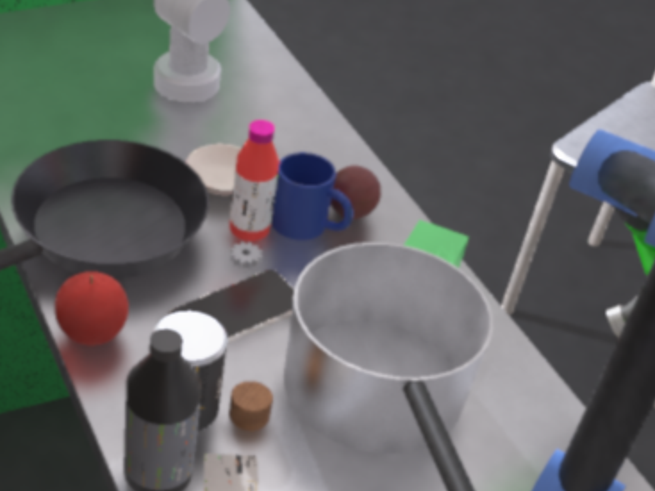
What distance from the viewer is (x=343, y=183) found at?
1422mm

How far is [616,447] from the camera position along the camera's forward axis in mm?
900

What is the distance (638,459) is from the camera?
8.123 ft

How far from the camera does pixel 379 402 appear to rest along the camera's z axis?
44.37 inches

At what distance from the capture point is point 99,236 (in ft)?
4.484

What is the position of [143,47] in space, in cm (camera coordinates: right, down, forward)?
(-27.5, -29.7, 171.1)

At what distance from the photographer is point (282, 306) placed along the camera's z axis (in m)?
1.313

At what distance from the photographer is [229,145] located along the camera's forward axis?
150.7cm

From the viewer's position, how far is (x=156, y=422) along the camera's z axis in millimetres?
1017

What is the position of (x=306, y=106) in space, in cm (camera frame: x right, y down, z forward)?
(-3.2, -19.6, 164.4)

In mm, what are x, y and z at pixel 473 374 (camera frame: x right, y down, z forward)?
(143, 128, 1165)

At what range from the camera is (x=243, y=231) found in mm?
1397
